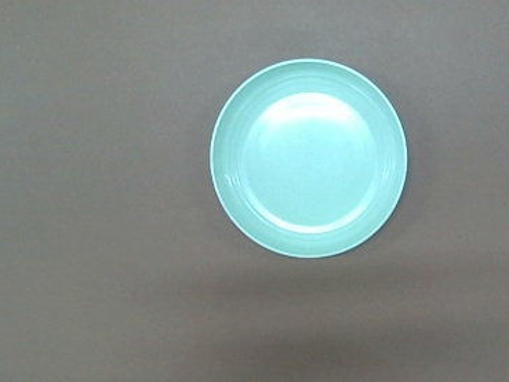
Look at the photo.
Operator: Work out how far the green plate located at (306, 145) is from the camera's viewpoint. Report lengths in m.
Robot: 0.551 meters
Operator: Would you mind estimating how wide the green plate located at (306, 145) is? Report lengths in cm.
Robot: 19.5 centimeters
